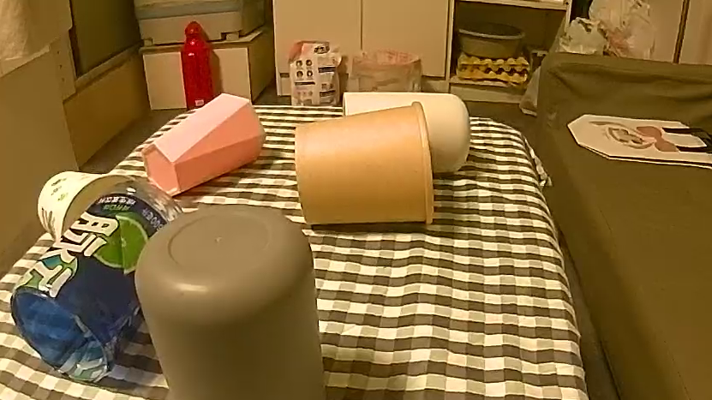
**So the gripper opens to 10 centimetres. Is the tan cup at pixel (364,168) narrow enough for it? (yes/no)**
yes

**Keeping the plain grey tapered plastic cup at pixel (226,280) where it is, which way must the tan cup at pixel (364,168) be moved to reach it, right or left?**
left

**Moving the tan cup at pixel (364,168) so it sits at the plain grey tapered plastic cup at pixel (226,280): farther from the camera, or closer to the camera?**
closer

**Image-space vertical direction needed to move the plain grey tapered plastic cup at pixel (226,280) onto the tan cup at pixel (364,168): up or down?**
up

